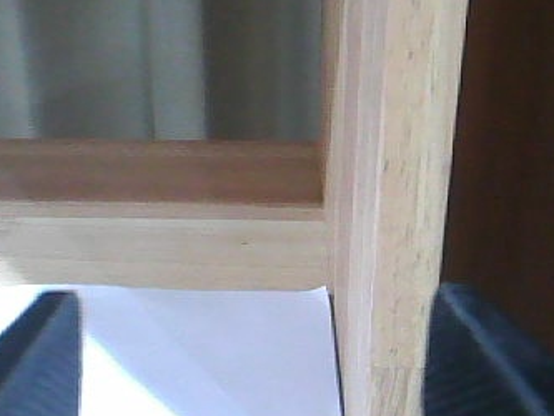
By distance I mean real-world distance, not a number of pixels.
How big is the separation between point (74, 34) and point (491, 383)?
55.6cm

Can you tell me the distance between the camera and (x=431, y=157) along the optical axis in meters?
0.184

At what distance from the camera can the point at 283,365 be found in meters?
0.349

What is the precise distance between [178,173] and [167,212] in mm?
40

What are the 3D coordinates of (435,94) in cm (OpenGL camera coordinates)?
(3.4, 2.5, -17.6)

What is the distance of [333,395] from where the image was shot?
33.1cm

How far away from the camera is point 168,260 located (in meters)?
0.392

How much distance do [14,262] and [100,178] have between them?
3.14 inches

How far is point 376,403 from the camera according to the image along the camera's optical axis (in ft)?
0.740

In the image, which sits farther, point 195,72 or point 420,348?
point 195,72

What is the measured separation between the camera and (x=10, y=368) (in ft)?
0.304

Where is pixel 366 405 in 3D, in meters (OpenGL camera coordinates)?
(0.025, -0.055, -0.238)

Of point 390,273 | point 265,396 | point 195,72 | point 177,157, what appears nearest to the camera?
point 390,273

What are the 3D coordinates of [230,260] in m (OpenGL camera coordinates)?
(-0.022, -0.025, -0.398)

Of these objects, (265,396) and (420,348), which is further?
(265,396)

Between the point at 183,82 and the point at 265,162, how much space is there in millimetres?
185

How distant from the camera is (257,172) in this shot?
45.5cm

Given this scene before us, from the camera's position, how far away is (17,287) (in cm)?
38.0

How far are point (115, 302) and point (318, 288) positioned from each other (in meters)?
0.097

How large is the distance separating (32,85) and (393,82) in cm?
49.9

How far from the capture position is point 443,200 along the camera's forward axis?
0.192 metres

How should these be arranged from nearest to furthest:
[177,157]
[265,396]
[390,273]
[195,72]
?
[390,273]
[265,396]
[177,157]
[195,72]
